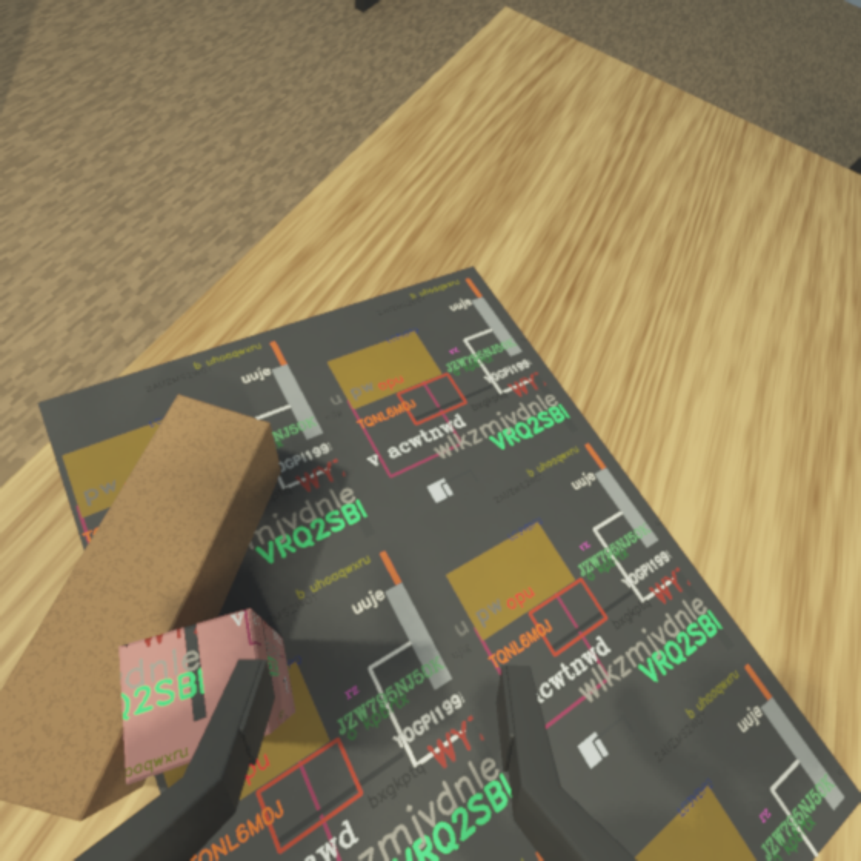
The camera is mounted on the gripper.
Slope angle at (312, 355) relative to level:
0 deg
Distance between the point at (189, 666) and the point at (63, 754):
75 millimetres
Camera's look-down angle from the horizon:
61 deg
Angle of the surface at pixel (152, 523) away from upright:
90 deg
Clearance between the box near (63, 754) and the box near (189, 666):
4 millimetres
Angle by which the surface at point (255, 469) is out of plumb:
1 deg
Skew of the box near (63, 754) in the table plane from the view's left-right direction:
76 deg
